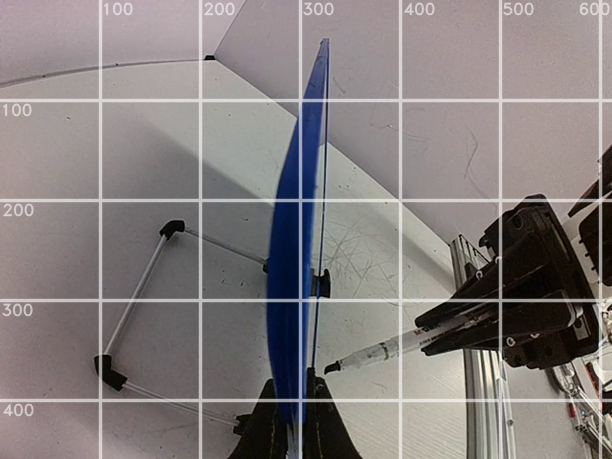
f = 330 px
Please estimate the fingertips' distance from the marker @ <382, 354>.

About 2 inches straight-line.

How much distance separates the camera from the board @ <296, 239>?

It's roughly 2 inches from the lens.

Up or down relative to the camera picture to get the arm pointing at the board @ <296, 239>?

Up, as the camera sees it.

